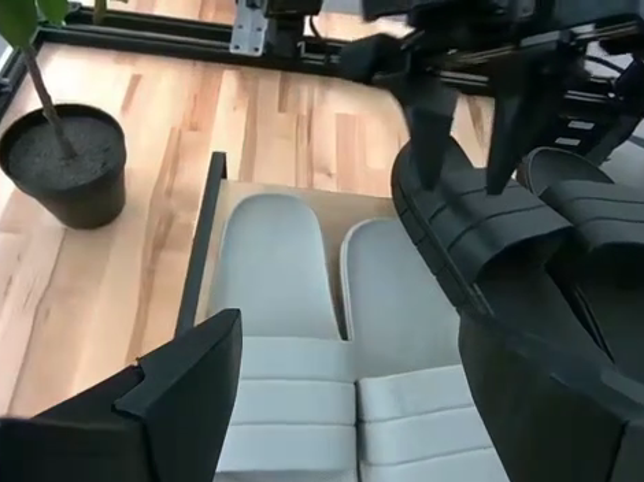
<question>What's the spacing between the jaw tips and the black slide at (629, 255) (centimeters)? Roughly is fine. Spell it out.</question>
<answer>Thirty-six centimetres.</answer>
